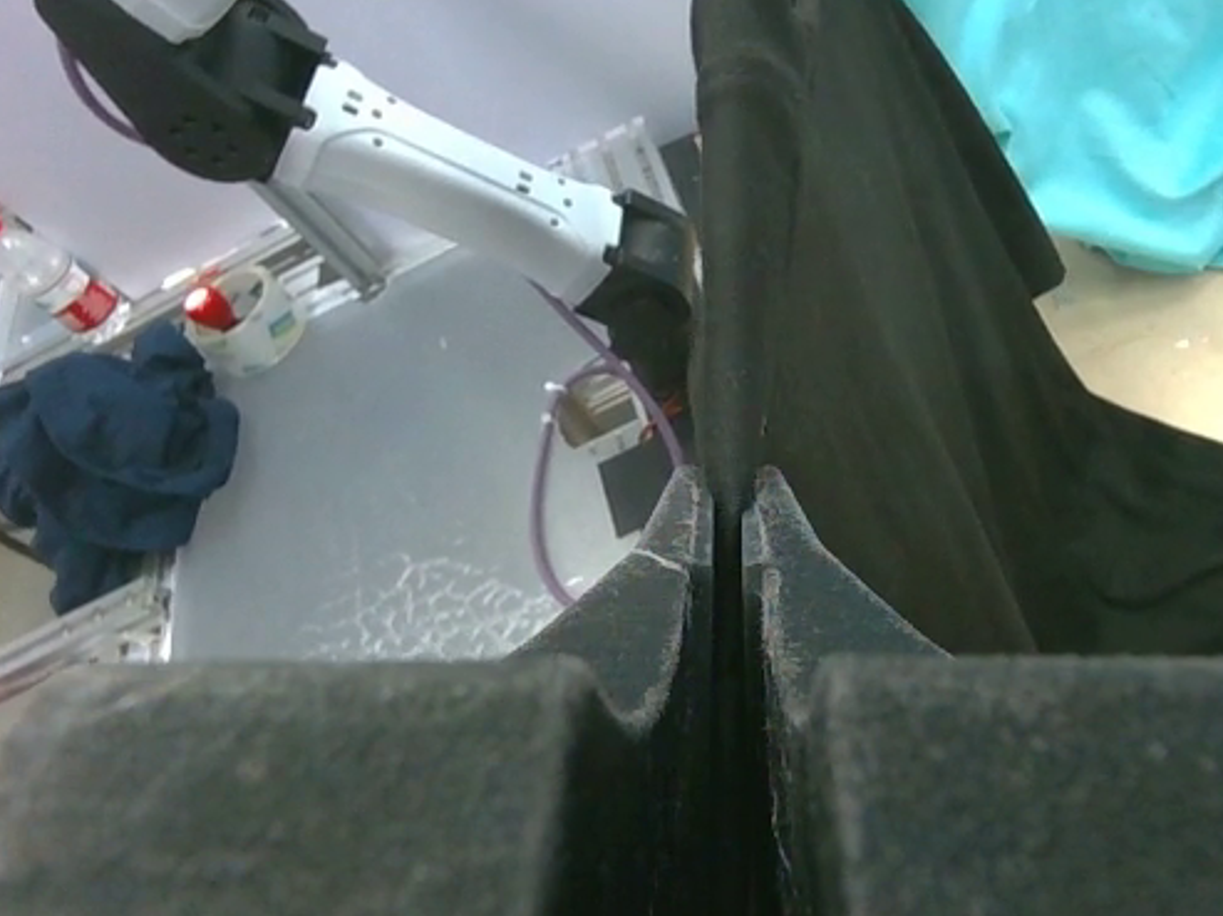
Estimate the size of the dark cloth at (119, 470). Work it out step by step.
Actual span ≈ 17.1 cm
Edges: (52, 364), (168, 546)
Span in the image = √((168 - 52)² + (546 - 364)²) = 216 px
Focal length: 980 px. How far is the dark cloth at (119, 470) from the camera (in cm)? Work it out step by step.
Distance from the camera = focal length × actual span / span in the image = 980 × 17.1 / 216 = 77.6 cm
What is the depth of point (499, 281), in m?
0.858
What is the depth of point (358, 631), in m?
0.706
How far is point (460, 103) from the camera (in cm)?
85.2
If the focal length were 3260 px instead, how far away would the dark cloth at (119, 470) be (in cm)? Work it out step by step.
Distance from the camera = focal length × actual span / span in the image = 3260 × 17.1 / 216 = 258.1 cm
